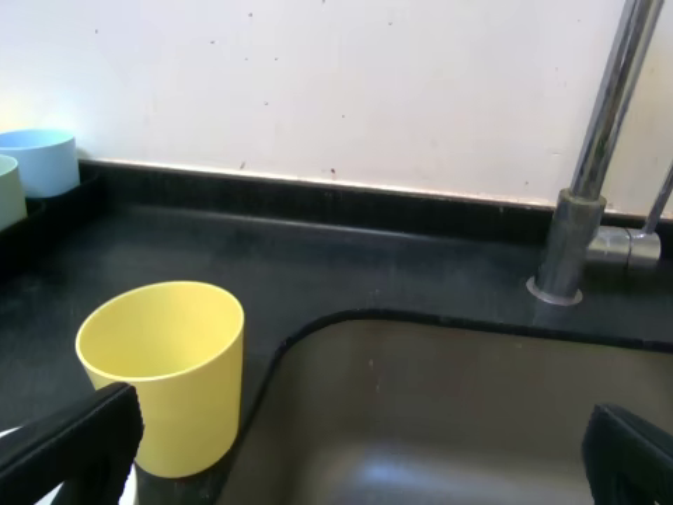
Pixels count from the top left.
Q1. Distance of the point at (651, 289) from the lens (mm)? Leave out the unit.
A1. 421

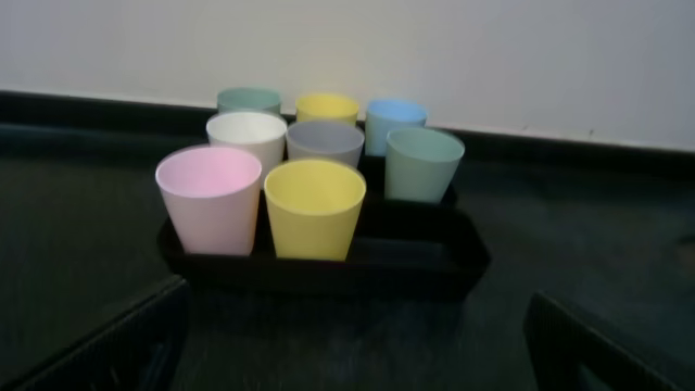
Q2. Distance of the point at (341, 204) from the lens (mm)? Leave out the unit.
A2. 308

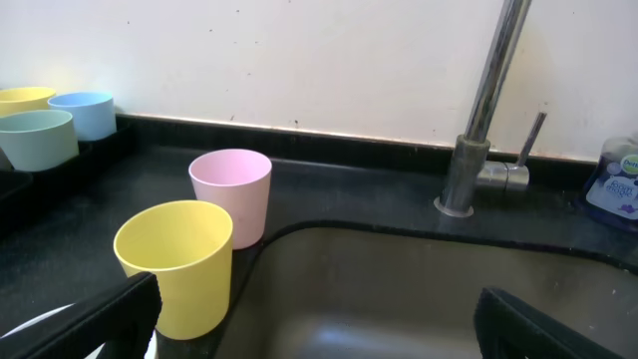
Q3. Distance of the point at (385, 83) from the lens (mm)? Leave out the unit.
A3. 470

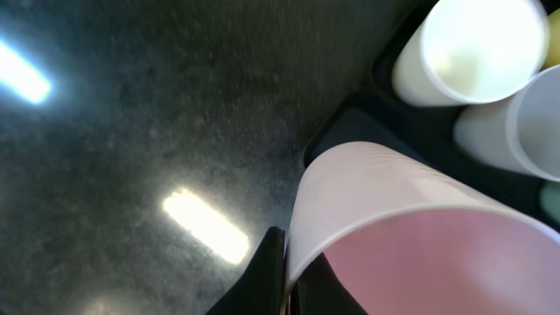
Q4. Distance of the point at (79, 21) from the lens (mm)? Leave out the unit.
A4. 275

